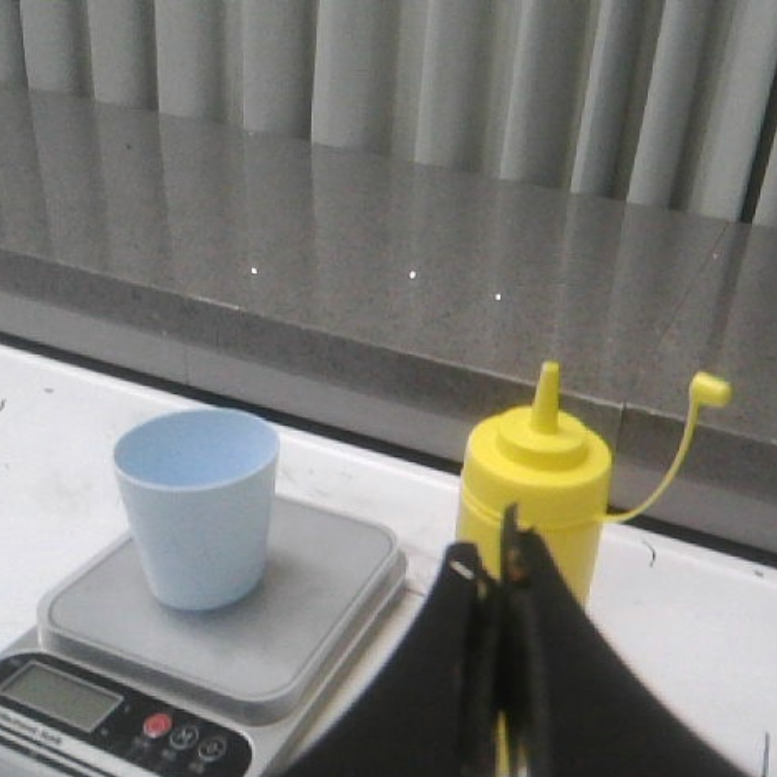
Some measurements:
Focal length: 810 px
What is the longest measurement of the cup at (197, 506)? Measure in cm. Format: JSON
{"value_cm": 9.9}
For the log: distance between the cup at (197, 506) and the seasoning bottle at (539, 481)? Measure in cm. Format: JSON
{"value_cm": 15.6}
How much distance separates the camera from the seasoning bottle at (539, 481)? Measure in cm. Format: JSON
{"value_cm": 32.1}
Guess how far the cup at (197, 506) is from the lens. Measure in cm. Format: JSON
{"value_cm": 36.5}
